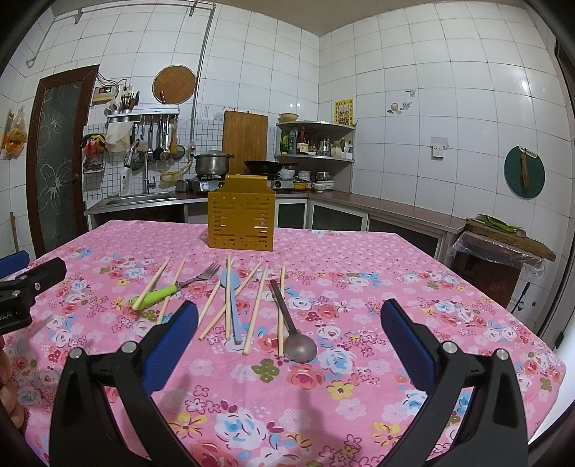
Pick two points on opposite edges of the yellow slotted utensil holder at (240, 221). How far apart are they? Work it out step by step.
Actual size ≈ 15.1 cm
Edges: (207, 210), (274, 214)
Apparent size = √((274 - 207)² + (214 - 210)²) = 67 px
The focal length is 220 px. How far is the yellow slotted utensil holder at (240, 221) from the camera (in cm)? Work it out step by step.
Depth = focal length · actual size / apparent size = 220 · 15.1 / 67 = 49.6 cm
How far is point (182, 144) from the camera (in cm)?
150.6
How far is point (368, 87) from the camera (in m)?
1.623
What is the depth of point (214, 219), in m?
0.478
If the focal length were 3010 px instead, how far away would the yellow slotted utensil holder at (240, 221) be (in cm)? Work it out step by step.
Depth = focal length · actual size / apparent size = 3010 · 15.1 / 67 = 678.4 cm
